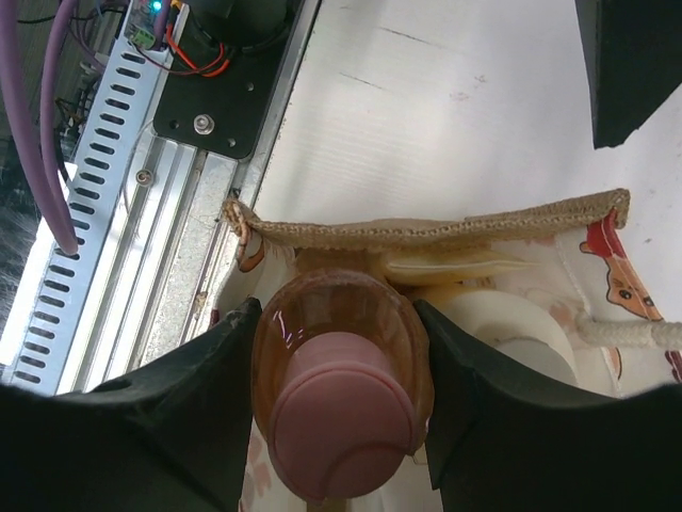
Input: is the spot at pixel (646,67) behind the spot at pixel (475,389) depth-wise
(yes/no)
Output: yes
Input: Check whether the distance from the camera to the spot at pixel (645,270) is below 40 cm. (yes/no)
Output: yes
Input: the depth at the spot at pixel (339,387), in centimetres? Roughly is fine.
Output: 8 cm
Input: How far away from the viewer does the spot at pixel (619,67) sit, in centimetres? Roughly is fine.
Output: 14 cm
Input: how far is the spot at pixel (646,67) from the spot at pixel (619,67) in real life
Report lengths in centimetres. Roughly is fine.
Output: 1 cm
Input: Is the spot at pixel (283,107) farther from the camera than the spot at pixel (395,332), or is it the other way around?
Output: the spot at pixel (283,107)
